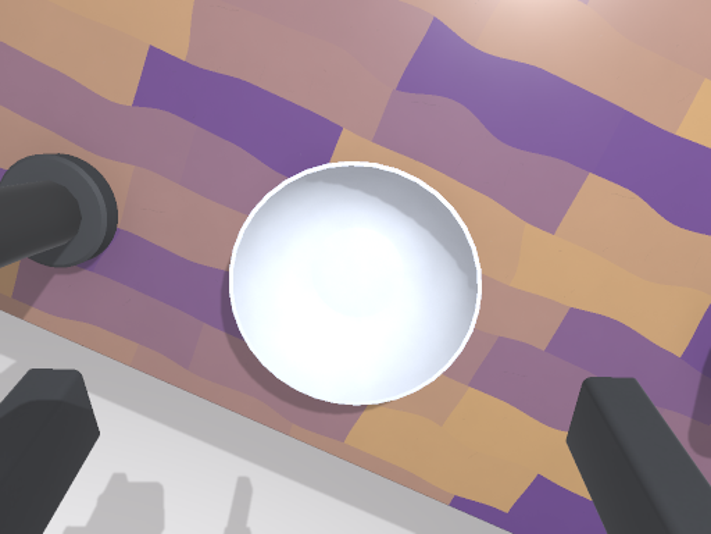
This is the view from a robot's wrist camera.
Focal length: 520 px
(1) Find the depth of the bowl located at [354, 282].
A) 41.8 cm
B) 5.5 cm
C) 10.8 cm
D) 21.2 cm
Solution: A
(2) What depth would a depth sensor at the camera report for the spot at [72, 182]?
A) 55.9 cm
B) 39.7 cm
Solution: B
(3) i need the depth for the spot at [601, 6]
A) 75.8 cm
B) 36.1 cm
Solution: B
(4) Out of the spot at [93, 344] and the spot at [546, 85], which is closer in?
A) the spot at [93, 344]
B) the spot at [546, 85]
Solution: B
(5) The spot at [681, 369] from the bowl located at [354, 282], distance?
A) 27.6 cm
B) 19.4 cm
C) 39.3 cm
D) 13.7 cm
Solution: A
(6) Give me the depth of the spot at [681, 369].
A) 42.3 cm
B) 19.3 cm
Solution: A
